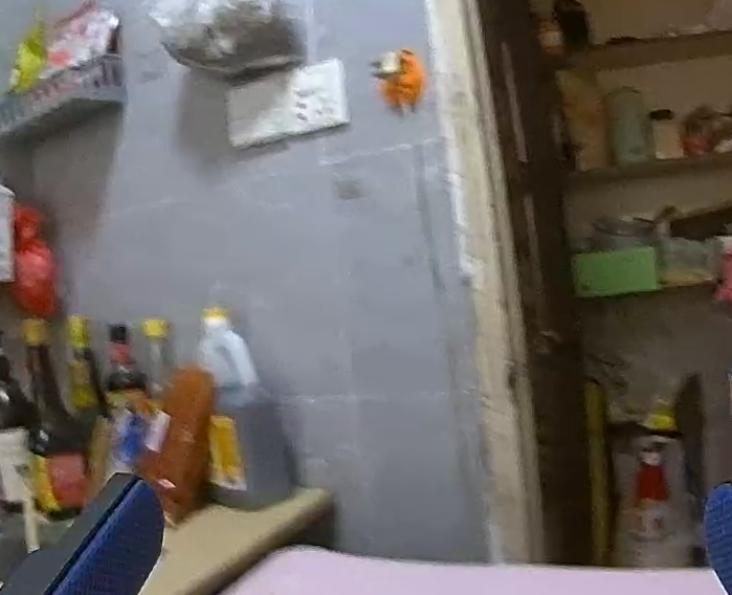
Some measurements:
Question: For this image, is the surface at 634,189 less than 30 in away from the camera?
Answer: Nope.

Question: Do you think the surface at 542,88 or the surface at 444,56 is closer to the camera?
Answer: surface at 444,56

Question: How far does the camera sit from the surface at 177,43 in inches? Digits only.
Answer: 30.4

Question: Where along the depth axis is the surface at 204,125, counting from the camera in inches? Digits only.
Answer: 34.5

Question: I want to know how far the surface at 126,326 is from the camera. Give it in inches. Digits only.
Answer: 35.7

